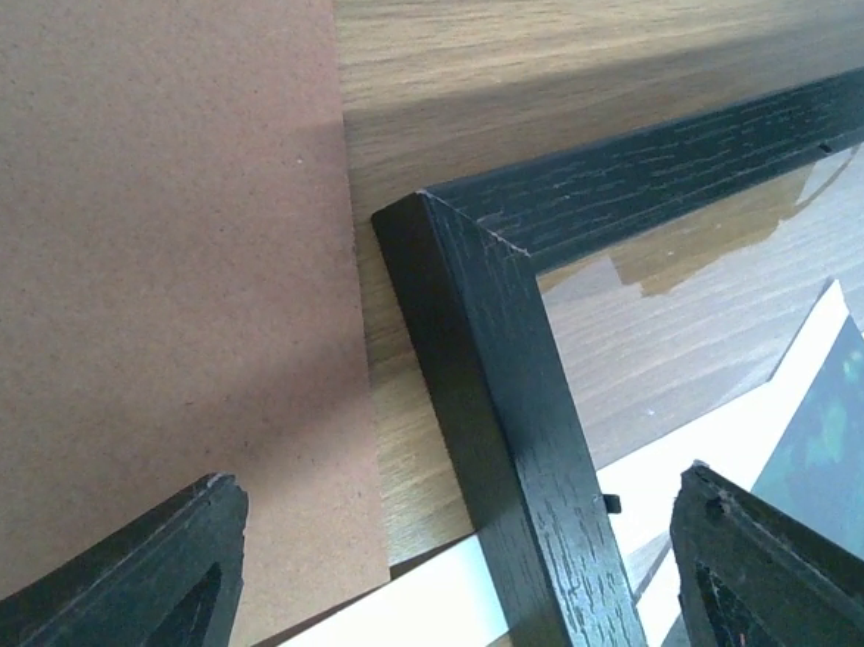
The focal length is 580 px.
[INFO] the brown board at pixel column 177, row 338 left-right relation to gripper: left
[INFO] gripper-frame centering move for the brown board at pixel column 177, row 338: 5 centimeters left / 2 centimeters up
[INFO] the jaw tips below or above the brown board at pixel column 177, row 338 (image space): below
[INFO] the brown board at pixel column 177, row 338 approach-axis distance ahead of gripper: 2 centimeters
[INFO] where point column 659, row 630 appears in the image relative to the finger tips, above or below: below
